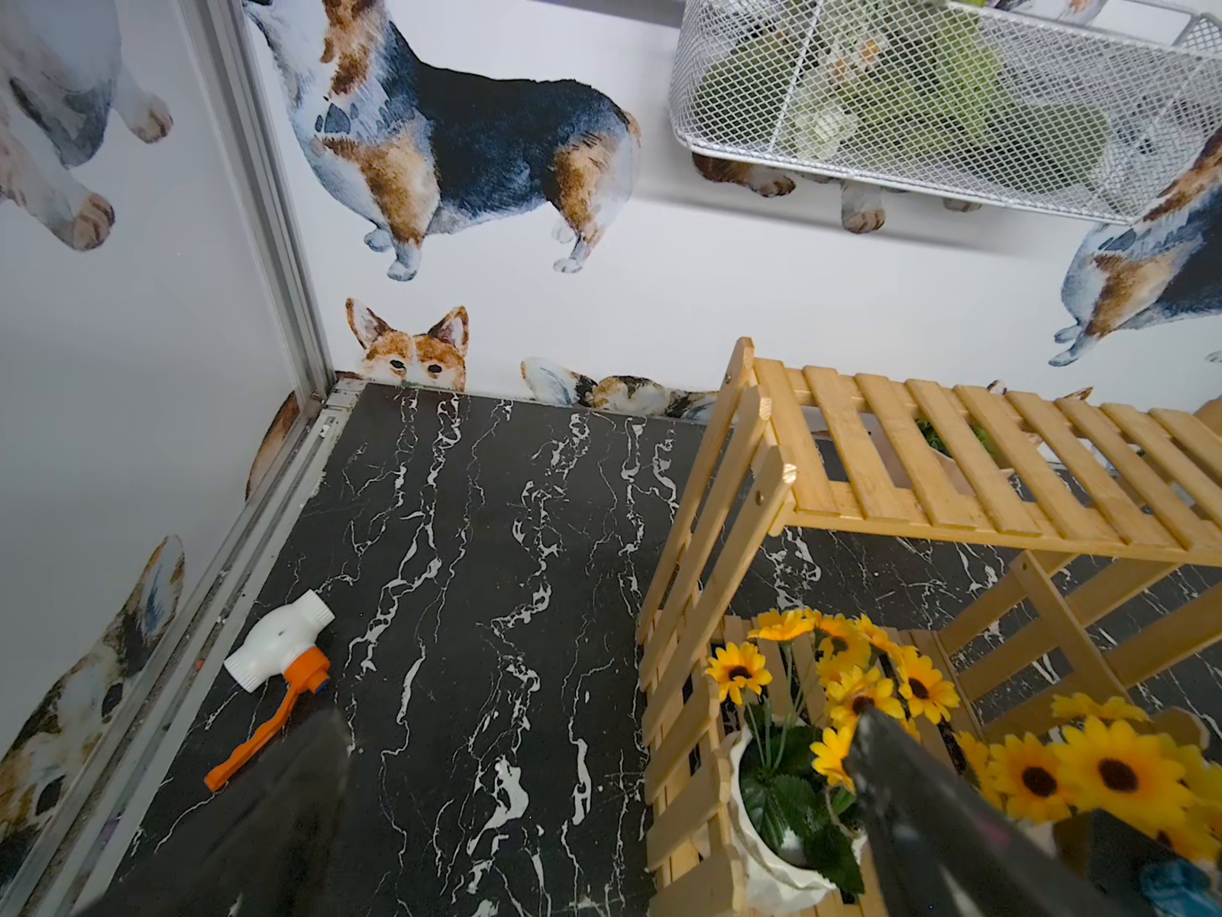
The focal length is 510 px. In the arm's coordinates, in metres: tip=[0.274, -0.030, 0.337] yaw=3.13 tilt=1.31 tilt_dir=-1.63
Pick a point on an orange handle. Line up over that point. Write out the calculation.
Orange handle: at (308, 670)
Going straight down, the gripper lands: below the image
Gap right in the image ≈ -0.172 m
Gap up in the image ≈ 0.142 m
Image right, in the arm's axes = (cos(yaw), sin(yaw)) = (cos(3.13), sin(3.13)) = (-1.000, 0.012)
Image up, in the arm's axes = (-sin(yaw), cos(yaw)) = (-0.012, -1.000)
Move = gap right × image right + gap up × image up = -0.172 × (-1.000, 0.012) + 0.142 × (-0.012, -1.000) = (0.170, -0.144) m
Goal = tip + move = (0.274, -0.030) + (0.170, -0.144) = (0.444, -0.174) m
Distance to move = √(0.170² + (-0.144)²) = 0.223 m
Lined up before moving (within 0.02 m)? 0.223 ≥ 0.02, so no
